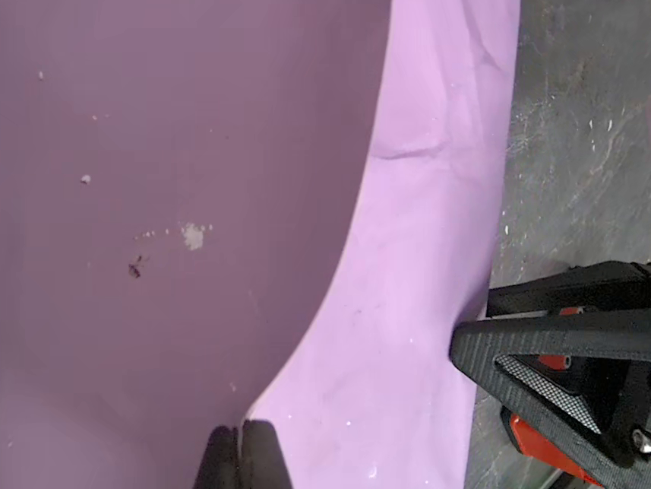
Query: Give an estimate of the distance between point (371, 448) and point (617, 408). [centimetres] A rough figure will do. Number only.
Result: 10
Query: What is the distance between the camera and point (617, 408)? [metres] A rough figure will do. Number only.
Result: 0.21
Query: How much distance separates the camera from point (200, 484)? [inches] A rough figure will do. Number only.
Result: 3
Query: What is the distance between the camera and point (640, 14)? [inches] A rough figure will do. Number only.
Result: 20
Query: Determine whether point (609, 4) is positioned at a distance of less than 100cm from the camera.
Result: Yep
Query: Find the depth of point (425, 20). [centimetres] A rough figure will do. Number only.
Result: 14
